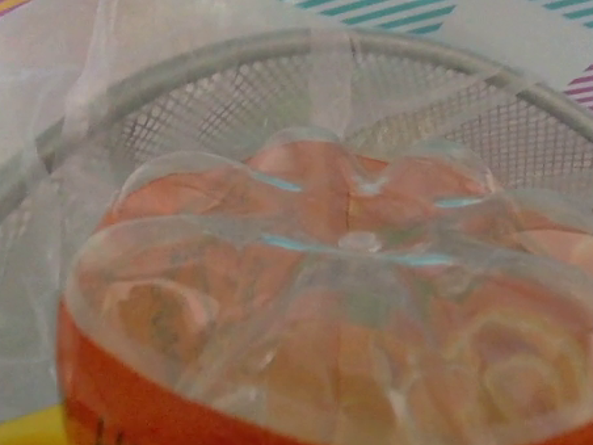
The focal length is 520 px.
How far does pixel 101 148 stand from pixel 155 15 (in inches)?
1.53

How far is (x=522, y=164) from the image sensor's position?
18.7cm

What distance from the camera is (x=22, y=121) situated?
10.9 centimetres

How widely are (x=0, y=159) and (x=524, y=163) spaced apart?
165 millimetres

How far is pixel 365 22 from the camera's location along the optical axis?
0.277 m

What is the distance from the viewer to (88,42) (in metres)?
0.122

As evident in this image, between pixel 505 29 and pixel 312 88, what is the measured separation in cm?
16.7

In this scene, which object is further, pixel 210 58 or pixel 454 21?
pixel 454 21

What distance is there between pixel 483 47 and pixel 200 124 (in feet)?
0.670

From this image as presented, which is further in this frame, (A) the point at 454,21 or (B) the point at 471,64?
(A) the point at 454,21

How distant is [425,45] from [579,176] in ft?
0.257

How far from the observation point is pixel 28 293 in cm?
10.5

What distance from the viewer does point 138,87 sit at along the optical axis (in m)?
0.122

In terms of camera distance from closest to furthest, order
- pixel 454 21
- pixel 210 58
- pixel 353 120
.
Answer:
1. pixel 210 58
2. pixel 353 120
3. pixel 454 21

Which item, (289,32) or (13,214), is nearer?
(13,214)

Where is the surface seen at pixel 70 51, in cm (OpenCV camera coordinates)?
(-5.2, -3.9, 12.0)

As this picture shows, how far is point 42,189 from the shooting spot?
107 millimetres

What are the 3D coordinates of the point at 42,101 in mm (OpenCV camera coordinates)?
(-54, -26, 112)

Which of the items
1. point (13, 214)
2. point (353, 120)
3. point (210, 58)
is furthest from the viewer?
point (353, 120)

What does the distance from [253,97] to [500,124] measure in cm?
9.0

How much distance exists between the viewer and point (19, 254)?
0.103m

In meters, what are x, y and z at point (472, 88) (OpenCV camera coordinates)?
(0.060, -0.045, 0.169)

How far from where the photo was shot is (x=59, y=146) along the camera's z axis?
11.0 centimetres
